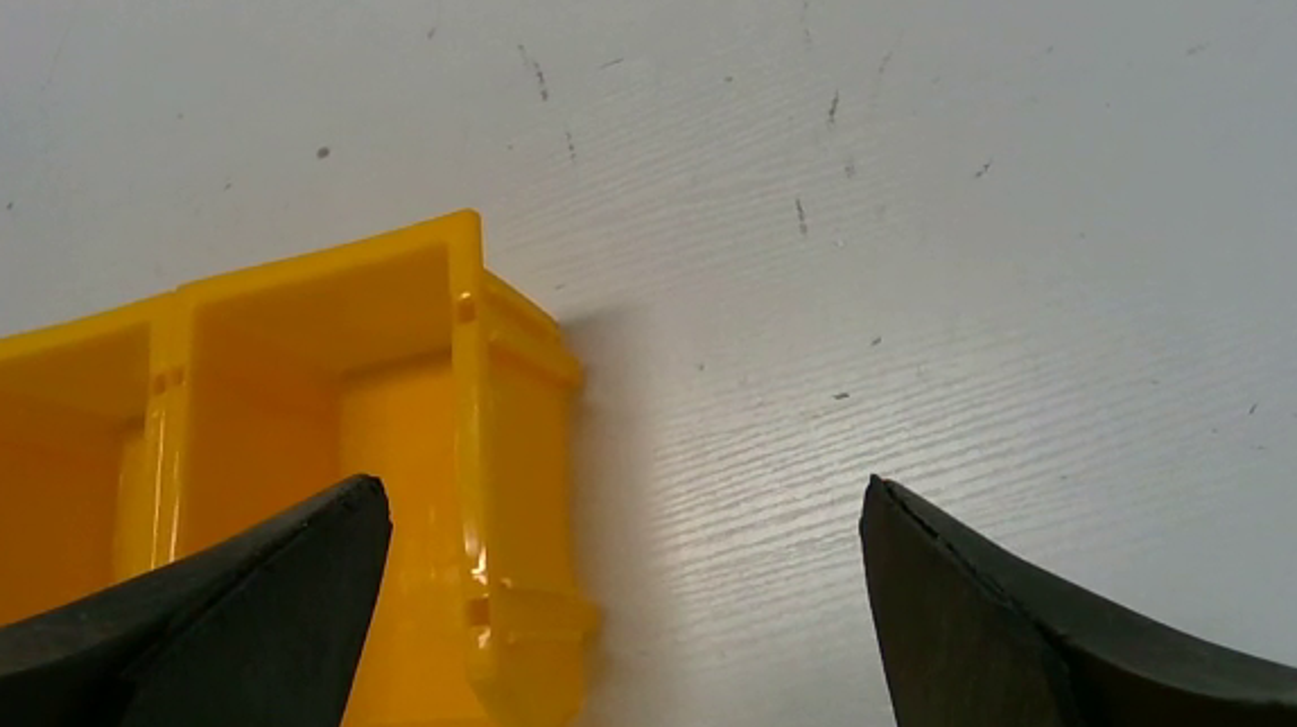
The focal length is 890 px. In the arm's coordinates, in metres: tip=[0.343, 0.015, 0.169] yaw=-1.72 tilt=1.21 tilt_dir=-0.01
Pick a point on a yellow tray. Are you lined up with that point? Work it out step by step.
Yellow tray: at (109, 443)
Spot straight below the gripper: (803, 585)
Error right in the picture ≈ -0.308 m
Error up in the picture ≈ 0.068 m
Picture right, in the arm's axes = (cos(yaw), sin(yaw)) = (cos(-1.72), sin(-1.72)) = (-0.149, -0.989)
Picture up, in the arm's axes = (-sin(yaw), cos(yaw)) = (0.989, -0.149)
Move = error right × picture right + error up × picture up = -0.308 × (-0.149, -0.989) + 0.068 × (0.989, -0.149) = (0.113, 0.294) m
Target = tip + move = (0.343, 0.015) + (0.113, 0.294) = (0.456, 0.309) m
Distance to move = √(0.113² + 0.294²) = 0.315 m
Lined up (within 0.02 m)? 0.315 ≥ 0.02, so no
